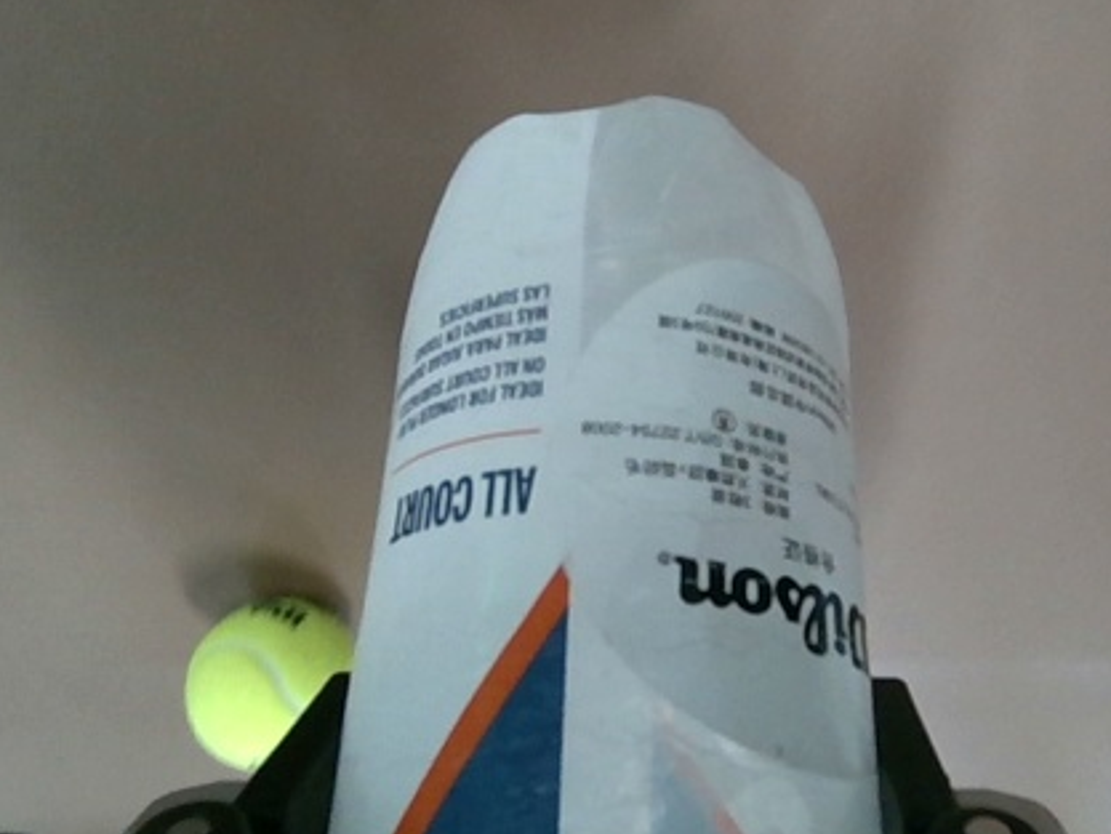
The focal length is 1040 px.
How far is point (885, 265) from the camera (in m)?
0.323
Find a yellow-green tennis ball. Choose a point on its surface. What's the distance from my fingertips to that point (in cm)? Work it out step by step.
Where the fingertips would meet: pixel (617, 753), depth ≈ 16.4 cm
Yellow-green tennis ball: pixel (262, 664), depth ≈ 41.6 cm
Ahead = object depth - fingertip depth = 41.6 - 16.4 = 25.2 cm
Right of the fingertips ≈ -16.0 cm
Down from the fingertips ≈ 6.0 cm
Total distance = √(ahead² + right² + down²) = √(25.2² + (-16.0)² + 6.0²) = 30.4 cm
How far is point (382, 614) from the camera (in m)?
0.125
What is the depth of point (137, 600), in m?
0.448
